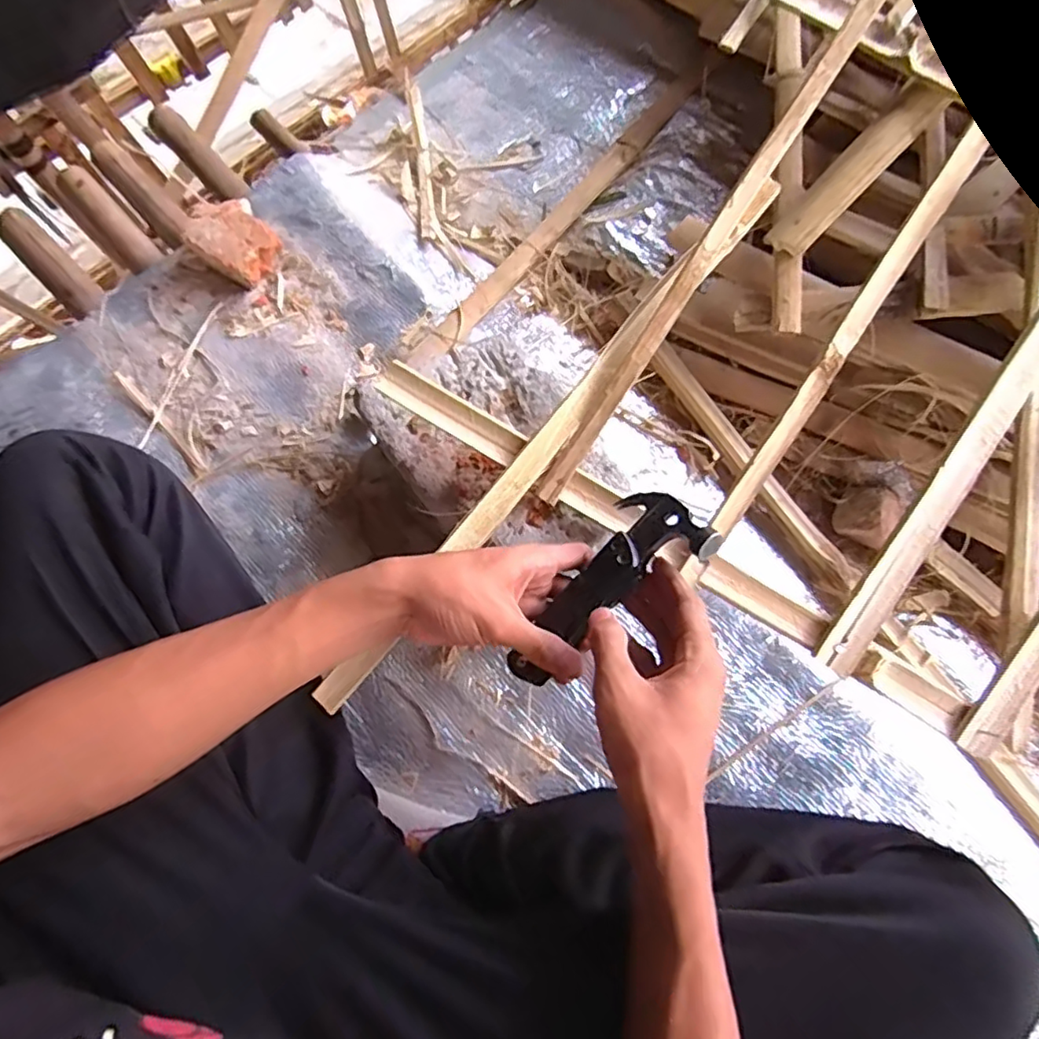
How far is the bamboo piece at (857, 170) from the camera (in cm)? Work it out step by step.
Endpoints: (935, 88), (774, 251)
Real size ≈ 19.3 cm
Size in pixels = √((935 - 774)² + (251 - 88)²) = 229 px
Focal length ≈ 620 px
Depth = focal length · real size / size in pixels = 620 · 19.3 / 229 = 52.3 cm
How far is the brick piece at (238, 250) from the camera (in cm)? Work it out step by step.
Endpoints: (196, 204), (270, 274)
Real size ≈ 10.8 cm
Size in pixels = √((270 - 196)² + (274 - 204)²) = 102 px
Depth = focal length · real size / size in pixels = 620 · 10.8 / 102 = 65.6 cm
